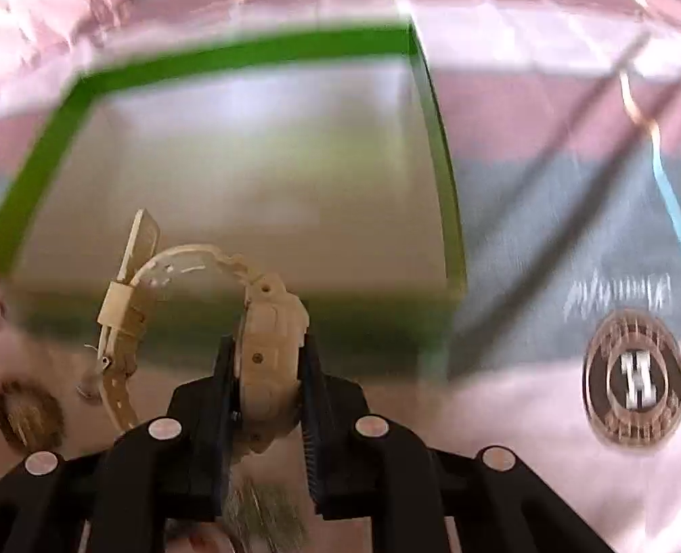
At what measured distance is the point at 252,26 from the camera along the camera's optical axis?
1.329 ft

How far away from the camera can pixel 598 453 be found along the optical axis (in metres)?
0.178

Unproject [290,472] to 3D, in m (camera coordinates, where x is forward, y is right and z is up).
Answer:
(0.191, -0.021, -0.098)

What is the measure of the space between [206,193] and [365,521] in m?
0.234

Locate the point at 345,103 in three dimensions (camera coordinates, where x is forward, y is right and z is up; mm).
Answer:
(311, 7, 136)

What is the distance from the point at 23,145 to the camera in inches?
13.95

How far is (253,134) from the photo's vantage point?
0.307 m

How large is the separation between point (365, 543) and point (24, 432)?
21.3 centimetres

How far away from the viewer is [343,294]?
6.27 inches

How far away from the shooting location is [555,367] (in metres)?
0.204

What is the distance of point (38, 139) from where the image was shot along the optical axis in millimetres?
235

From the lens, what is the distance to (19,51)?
42.3cm

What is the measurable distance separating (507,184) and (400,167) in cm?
7.6

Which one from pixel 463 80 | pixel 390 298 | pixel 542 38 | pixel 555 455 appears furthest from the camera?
pixel 542 38

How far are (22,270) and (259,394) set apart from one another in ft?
0.794

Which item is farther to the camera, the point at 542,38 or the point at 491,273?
the point at 542,38

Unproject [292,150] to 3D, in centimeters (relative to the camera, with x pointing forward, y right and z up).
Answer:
(29.5, -3.4, 9.2)

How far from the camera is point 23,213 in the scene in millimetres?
228

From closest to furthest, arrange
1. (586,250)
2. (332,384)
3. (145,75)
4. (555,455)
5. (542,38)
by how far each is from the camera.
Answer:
(332,384), (555,455), (586,250), (145,75), (542,38)

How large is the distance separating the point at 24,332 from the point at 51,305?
7.9cm

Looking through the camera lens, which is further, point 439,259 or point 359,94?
point 359,94

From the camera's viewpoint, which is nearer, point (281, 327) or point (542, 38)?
point (281, 327)

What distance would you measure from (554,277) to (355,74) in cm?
20.1
